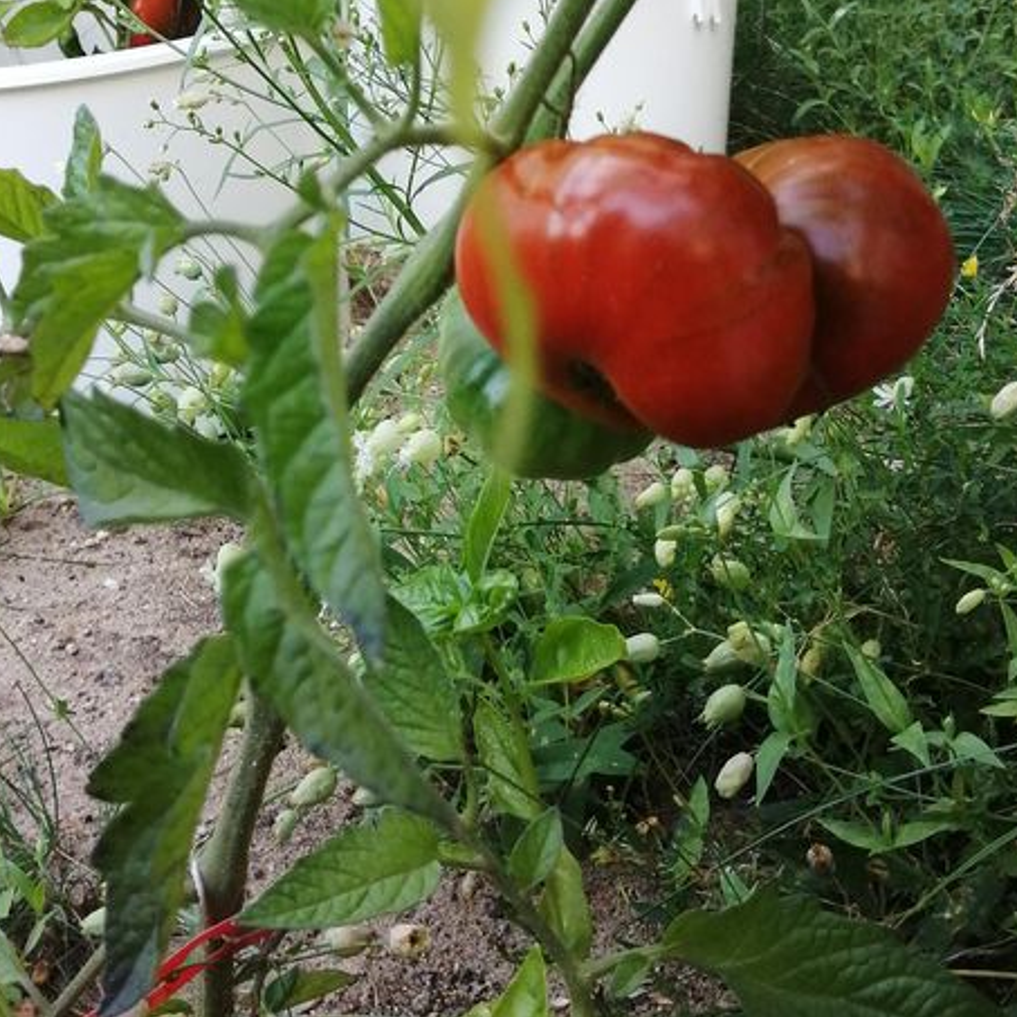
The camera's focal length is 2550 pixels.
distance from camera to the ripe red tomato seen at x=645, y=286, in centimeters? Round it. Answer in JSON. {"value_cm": 54}
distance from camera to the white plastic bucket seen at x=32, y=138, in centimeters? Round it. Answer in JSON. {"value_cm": 131}
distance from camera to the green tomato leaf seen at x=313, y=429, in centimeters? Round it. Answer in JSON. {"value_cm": 45}
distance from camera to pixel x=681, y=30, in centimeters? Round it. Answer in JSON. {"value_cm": 153}
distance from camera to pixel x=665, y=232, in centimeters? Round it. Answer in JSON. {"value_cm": 54}
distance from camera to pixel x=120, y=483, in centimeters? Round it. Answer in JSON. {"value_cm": 58}
